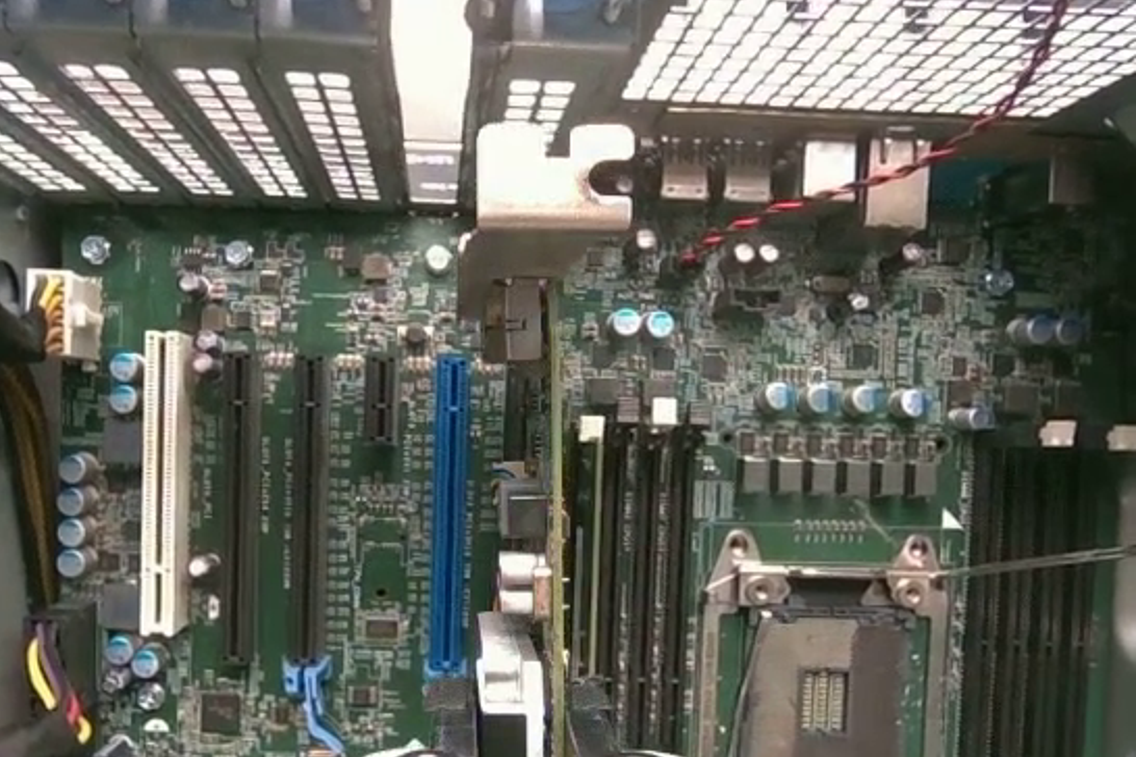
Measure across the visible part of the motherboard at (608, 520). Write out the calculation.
Actual span ≈ 27.2 cm
Opposite edges: (59, 524), (970, 519)
Span in the image = √((970 - 59)² + (524 - 519)²) = 911 px
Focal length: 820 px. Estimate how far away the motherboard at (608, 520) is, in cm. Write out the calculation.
Distance from the camera = focal length · actual span / span in the image = 820 · 27.2 / 911 = 24.5 cm
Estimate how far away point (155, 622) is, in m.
0.229
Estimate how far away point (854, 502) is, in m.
0.248
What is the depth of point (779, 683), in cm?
24.7
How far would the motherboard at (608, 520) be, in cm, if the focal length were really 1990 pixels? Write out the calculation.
Distance from the camera = focal length · actual span / span in the image = 1990 · 27.2 / 911 = 59.4 cm
